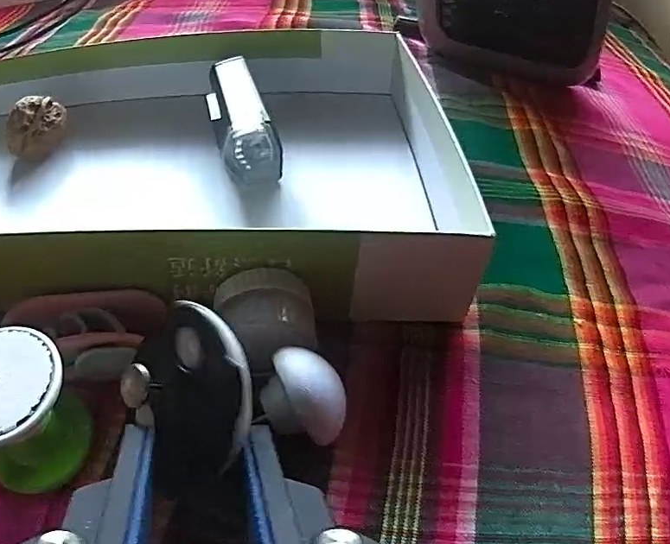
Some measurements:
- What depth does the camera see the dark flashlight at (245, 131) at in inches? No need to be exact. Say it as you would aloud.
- seven inches
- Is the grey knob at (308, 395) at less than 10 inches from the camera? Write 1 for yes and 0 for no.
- 1
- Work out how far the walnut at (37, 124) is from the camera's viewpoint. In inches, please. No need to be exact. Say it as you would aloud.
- eight inches
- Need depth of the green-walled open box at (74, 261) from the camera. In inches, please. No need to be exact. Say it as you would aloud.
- five inches
